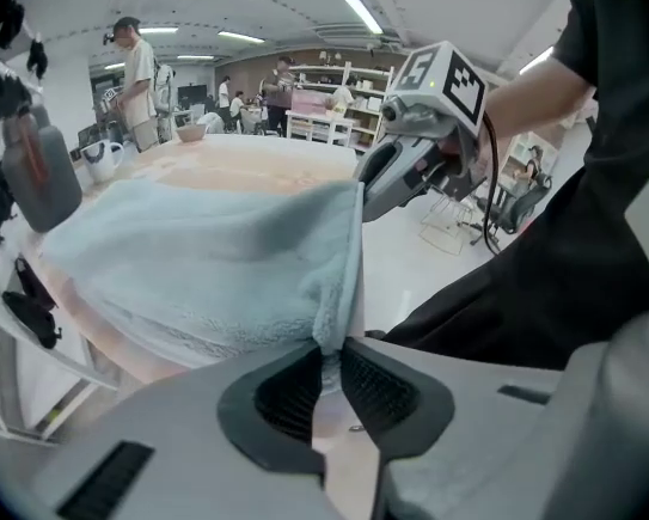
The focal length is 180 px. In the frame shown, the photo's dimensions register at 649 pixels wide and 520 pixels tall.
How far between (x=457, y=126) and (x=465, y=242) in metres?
2.38

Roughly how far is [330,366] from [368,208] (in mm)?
133

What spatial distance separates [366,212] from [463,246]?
7.377ft

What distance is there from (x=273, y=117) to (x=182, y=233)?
3.07 m

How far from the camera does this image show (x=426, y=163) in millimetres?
136

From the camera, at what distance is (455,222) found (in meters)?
2.13

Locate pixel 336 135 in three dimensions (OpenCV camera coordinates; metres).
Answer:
(0.155, -1.628, 2.057)

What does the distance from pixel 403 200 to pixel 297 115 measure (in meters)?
2.57

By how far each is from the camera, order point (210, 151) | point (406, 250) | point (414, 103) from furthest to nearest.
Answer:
point (406, 250), point (210, 151), point (414, 103)

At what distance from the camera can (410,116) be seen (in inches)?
5.23

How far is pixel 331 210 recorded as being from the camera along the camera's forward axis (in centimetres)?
15.3

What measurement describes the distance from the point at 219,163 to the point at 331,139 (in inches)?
85.98

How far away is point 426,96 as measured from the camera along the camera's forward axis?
0.11m

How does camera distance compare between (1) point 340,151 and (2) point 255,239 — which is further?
(1) point 340,151

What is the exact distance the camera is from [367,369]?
0.08 m

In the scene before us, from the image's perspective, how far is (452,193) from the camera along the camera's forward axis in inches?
6.95

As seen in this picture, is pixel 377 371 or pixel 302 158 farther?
pixel 302 158

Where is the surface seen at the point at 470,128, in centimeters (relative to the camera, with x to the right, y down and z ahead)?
(12.9, -11.4, 10.9)

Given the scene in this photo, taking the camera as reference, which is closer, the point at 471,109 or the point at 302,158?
the point at 471,109

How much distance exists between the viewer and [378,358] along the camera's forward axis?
0.264 feet

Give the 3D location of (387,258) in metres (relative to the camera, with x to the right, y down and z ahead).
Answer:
(0.539, -0.007, 1.487)

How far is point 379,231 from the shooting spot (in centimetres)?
173.3

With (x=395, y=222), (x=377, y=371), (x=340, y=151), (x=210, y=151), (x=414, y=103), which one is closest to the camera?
(x=377, y=371)
